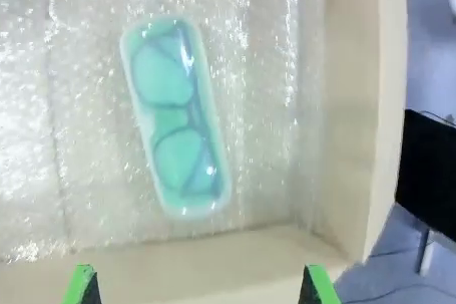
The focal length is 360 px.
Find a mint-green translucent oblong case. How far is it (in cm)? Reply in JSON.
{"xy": [166, 68], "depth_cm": 26.0}
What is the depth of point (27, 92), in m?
0.253
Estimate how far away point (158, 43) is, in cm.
25.4
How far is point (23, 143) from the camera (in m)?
0.264
